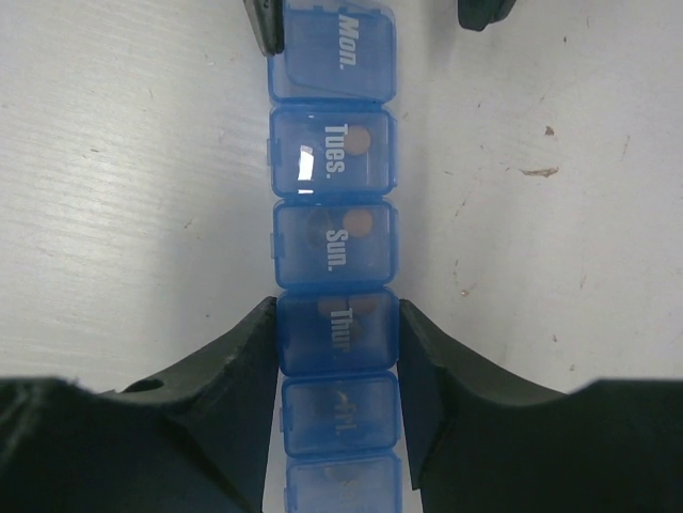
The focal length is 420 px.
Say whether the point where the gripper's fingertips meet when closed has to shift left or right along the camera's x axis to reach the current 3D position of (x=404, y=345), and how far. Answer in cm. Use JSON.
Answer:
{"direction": "right", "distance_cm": 2.0}

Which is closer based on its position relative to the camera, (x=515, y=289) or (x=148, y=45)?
(x=148, y=45)

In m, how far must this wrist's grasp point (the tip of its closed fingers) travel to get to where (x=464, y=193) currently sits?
0.066

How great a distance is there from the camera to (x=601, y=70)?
0.541ft

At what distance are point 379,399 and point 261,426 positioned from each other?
4.2cm

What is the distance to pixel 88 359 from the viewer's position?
0.471 feet

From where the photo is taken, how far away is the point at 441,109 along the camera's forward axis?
155mm

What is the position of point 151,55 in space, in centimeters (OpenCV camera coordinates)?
(-6.3, -6.7, 13.6)

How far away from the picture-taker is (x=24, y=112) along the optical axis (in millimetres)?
131

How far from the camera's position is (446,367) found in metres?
0.086

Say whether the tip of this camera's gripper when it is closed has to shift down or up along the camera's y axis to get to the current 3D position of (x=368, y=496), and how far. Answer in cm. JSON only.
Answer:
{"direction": "down", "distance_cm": 6.2}

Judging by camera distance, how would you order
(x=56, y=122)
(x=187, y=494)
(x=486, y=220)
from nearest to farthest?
(x=187, y=494), (x=56, y=122), (x=486, y=220)

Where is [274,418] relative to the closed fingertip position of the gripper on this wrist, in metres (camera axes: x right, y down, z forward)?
(-0.024, 0.042, 0.005)

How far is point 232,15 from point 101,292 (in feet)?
0.341

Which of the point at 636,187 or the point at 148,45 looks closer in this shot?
the point at 148,45

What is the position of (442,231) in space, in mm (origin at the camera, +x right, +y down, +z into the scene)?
(38, -11, 161)

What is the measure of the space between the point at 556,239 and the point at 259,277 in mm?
121

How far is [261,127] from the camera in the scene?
0.145 m

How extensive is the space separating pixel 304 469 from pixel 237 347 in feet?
0.207

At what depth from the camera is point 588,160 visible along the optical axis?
0.169m

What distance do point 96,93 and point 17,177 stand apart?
3.7cm

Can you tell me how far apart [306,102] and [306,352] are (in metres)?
0.077

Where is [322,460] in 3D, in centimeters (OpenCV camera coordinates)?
(-0.7, 6.6, 13.7)

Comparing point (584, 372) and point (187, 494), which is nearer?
point (187, 494)

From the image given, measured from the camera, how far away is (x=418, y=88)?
15.3 cm

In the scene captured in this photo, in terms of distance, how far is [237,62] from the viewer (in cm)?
14.1

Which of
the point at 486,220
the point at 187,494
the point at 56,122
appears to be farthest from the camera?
the point at 486,220
